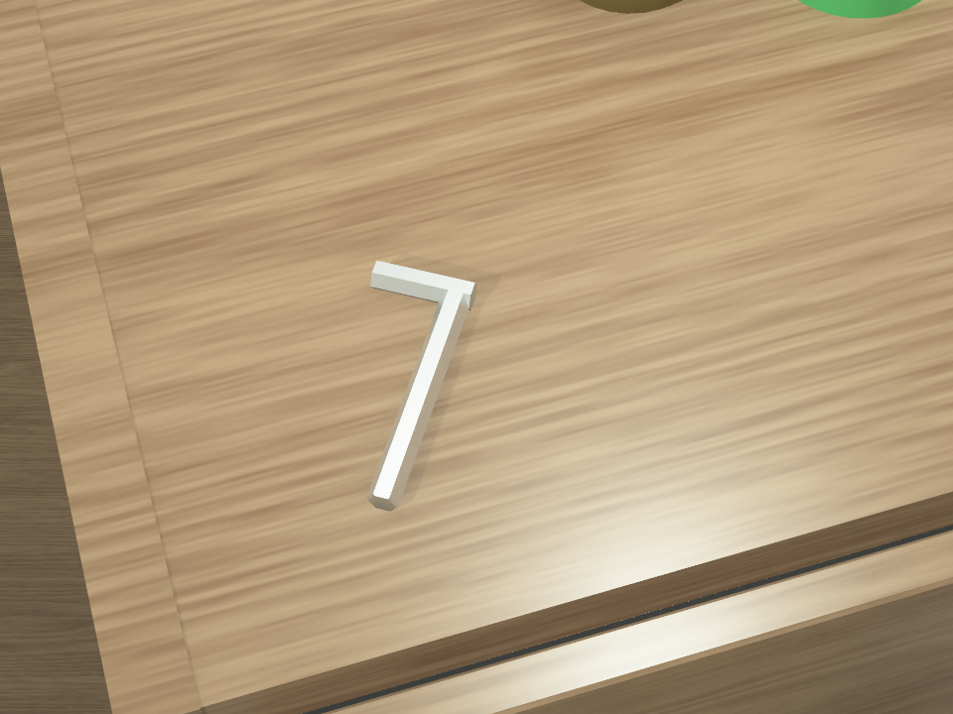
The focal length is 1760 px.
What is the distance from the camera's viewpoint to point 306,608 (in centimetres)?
36.0

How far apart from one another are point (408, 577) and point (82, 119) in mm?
151

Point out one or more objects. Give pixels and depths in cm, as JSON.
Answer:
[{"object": "hex key", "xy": [423, 374], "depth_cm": 38.4}]

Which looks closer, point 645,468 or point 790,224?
point 645,468

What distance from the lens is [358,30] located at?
451 mm

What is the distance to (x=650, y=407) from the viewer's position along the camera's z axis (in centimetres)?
38.6

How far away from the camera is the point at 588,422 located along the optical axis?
0.38 meters

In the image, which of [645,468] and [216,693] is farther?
[645,468]

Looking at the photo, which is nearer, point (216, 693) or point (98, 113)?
point (216, 693)

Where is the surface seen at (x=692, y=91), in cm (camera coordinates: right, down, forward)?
(5.4, -6.6, 43.8)

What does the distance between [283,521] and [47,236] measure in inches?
3.81

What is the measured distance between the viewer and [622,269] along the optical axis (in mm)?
407

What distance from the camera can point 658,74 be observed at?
441mm

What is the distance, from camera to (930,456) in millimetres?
378

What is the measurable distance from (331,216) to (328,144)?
0.02 m

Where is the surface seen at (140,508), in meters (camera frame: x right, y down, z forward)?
(-0.071, 0.032, 0.373)

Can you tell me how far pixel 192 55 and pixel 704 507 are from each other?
178 mm

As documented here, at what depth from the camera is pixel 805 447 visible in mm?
380
